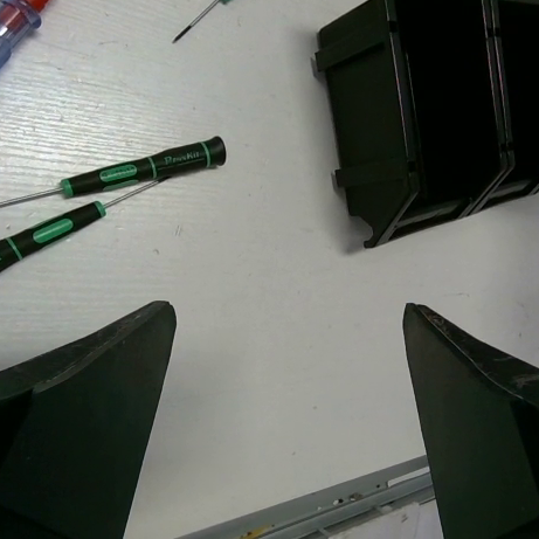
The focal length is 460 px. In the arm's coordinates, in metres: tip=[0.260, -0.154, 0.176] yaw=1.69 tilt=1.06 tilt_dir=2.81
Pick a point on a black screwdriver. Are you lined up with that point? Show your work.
Black screwdriver: at (184, 159)
Where the gripper would land if lowered straight down: (131, 294)
Offset right in the image ≈ 0.025 m
Offset up in the image ≈ 0.082 m
Image right, in the arm's axes = (cos(yaw), sin(yaw)) = (cos(1.69), sin(1.69)) = (-0.119, 0.993)
Image up, in the arm's axes = (-sin(yaw), cos(yaw)) = (-0.993, -0.119)
Move = offset right × image right + offset up × image up = 0.025 × (-0.119, 0.993) + 0.082 × (-0.993, -0.119) = (-0.084, 0.015) m
Target = tip + move = (0.260, -0.154) + (-0.084, 0.015) = (0.176, -0.139) m
Distance to move = √((-0.084)² + 0.015²) = 0.085 m
Lined up (within 0.02 m)? 0.085 ≥ 0.02, so no
